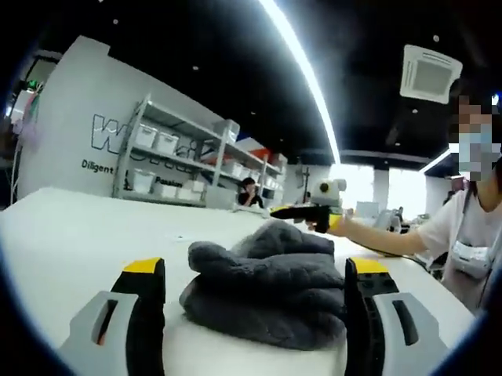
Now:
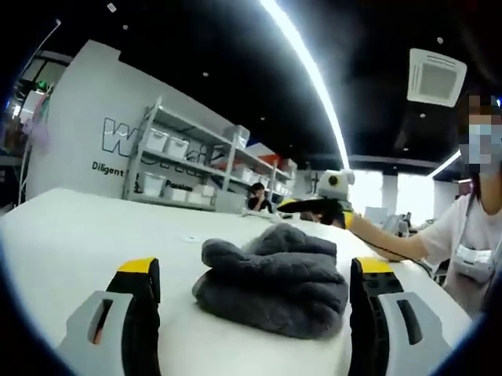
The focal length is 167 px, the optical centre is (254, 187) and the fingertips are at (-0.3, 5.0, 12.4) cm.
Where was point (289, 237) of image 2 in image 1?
[284, 236]
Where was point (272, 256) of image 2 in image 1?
[268, 260]
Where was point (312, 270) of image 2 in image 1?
[314, 275]
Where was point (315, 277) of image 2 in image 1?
[317, 283]
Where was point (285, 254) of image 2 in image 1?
[282, 256]
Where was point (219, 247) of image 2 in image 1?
[208, 250]
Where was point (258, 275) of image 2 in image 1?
[252, 282]
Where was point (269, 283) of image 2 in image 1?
[266, 291]
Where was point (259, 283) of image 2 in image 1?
[254, 292]
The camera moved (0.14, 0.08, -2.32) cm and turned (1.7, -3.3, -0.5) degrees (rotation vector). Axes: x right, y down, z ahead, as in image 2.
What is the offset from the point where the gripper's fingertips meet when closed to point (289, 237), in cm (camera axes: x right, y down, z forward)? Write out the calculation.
Same point in image 1: (284, 236)
Lens distortion: small
Corrected for the turn = (284, 236) rotated by (-1.7, 3.3, 0.5) degrees = (294, 242)
Shift in x = 294 - 289 = 5 px, too small to triangulate
Estimated depth ≈ 22.9 cm
Right of the camera ≈ 5.0 cm
Down from the camera ≈ 7.2 cm
From the fingertips = (right, down, depth) - fingertips = (5.0, 7.2, 22.9) - (-0.3, 5.0, 12.4) = (5.3, 2.2, 10.5) cm
Would closing now pinch that exact spot? no
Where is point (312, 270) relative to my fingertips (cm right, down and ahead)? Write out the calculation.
Same point in image 1: (314, 275)
Lens distortion: too large to triangulate
Estimated depth ≈ 14.1 cm
Right of the camera ≈ 5.7 cm
Down from the camera ≈ 8.1 cm
From the fingertips = (right, down, depth) - fingertips = (5.7, 8.1, 14.1) - (-0.3, 5.0, 12.4) = (6.0, 3.1, 1.7) cm
Would closing now pinch that exact spot? no
